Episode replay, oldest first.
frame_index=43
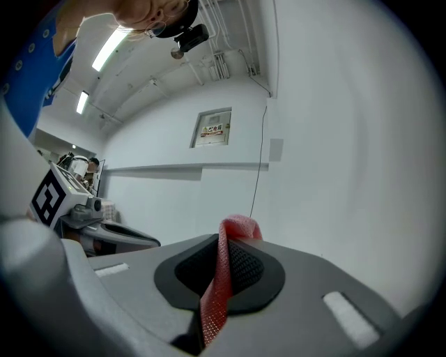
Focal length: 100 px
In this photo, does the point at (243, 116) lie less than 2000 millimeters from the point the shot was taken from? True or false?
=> True.
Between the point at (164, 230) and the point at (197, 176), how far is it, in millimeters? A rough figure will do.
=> About 834 millimeters.
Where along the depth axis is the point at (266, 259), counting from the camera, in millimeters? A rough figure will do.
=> About 55 millimeters.
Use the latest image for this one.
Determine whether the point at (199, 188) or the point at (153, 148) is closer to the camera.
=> The point at (199, 188).
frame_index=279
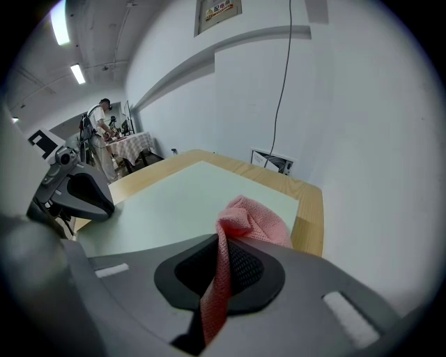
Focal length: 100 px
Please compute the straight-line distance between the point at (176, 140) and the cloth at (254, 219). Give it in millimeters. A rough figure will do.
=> About 1714 millimeters.
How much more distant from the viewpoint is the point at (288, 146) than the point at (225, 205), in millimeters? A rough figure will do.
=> About 408 millimeters.
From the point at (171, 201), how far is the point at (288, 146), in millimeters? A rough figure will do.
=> About 669 millimeters.
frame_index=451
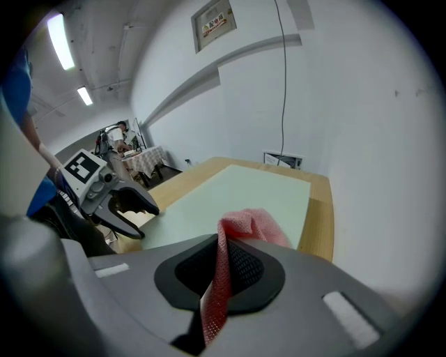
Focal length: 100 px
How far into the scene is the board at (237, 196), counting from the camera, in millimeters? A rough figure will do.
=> About 220 millimeters.
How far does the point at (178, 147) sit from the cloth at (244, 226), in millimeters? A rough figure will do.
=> About 2083 millimeters.
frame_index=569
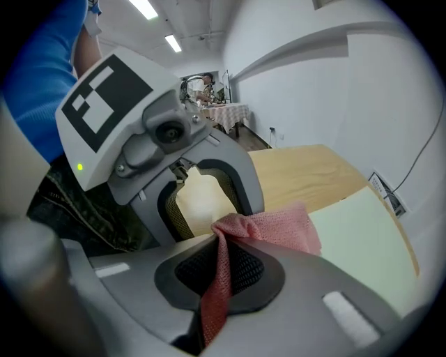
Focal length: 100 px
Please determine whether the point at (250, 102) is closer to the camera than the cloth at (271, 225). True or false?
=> False.
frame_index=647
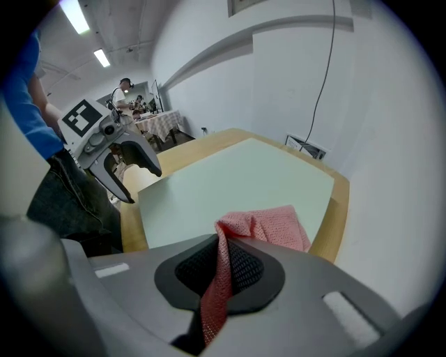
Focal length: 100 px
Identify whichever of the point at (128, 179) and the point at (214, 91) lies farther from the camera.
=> The point at (214, 91).
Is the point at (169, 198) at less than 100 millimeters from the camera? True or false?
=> False.
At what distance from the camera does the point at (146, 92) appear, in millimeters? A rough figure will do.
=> About 2903 millimeters.
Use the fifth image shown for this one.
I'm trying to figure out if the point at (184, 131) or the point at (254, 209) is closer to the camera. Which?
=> The point at (254, 209).
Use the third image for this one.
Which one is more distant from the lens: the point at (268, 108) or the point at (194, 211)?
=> The point at (268, 108).
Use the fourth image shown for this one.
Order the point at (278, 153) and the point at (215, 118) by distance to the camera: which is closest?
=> The point at (278, 153).
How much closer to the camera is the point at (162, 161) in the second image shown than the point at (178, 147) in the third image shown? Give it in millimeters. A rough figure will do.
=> 1427 millimeters.
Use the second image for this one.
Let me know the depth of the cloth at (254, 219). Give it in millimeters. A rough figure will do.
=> About 120 millimeters.
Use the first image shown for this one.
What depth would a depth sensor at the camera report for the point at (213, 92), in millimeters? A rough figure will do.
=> About 1293 millimeters.
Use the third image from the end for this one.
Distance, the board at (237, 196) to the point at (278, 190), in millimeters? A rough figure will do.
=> About 91 millimeters.
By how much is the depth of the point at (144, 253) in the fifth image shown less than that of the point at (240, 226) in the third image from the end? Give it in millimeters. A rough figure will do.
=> 51 millimeters.
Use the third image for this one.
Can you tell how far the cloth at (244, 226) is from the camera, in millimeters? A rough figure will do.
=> About 102 millimeters.
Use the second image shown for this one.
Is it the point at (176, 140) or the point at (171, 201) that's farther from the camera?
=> The point at (176, 140).
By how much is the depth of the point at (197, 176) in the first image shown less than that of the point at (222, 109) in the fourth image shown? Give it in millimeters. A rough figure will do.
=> 465 millimeters.
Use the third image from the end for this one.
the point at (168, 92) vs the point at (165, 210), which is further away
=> The point at (168, 92).
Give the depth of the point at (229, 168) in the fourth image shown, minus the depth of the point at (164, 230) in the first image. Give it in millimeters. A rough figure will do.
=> -1084 millimeters.
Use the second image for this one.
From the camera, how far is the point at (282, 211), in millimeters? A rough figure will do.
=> About 139 millimeters.
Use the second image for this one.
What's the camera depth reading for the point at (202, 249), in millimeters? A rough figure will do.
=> About 72 millimeters.
